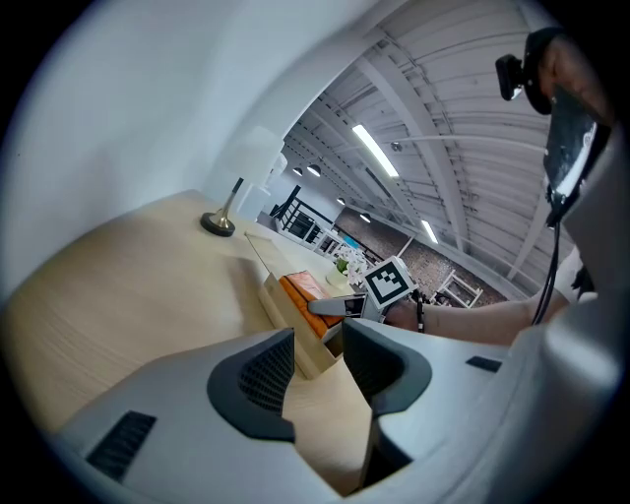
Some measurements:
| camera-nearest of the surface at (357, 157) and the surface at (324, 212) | The surface at (357, 157). |
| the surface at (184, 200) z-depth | 0.48 m. |
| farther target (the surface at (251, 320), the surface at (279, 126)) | The surface at (279, 126). |
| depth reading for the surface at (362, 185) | 4.69 m. |
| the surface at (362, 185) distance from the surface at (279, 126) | 4.46 m. |
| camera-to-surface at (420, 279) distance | 3.93 m. |
